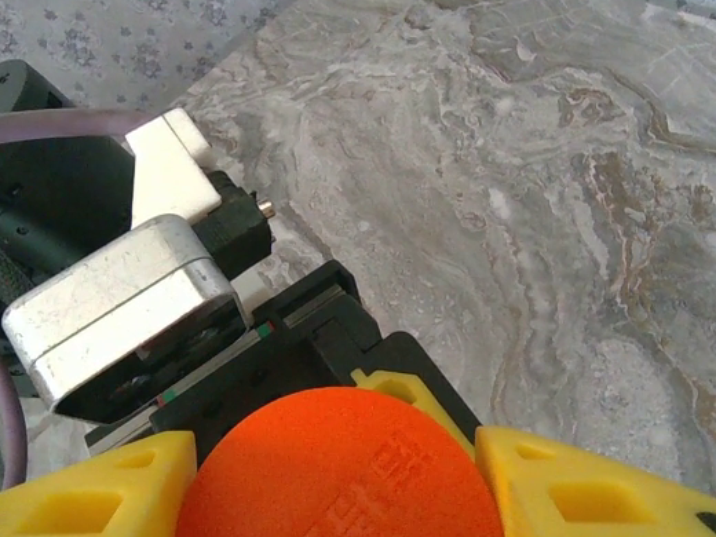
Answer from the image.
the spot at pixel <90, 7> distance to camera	60.8 centimetres
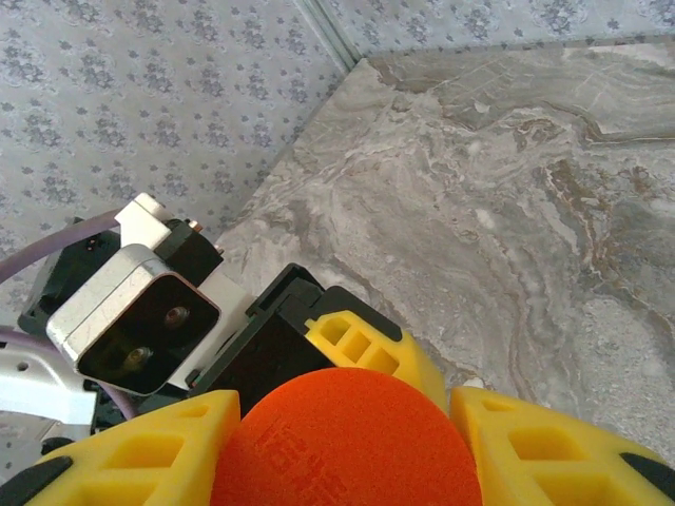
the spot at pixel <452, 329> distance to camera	38.9 centimetres
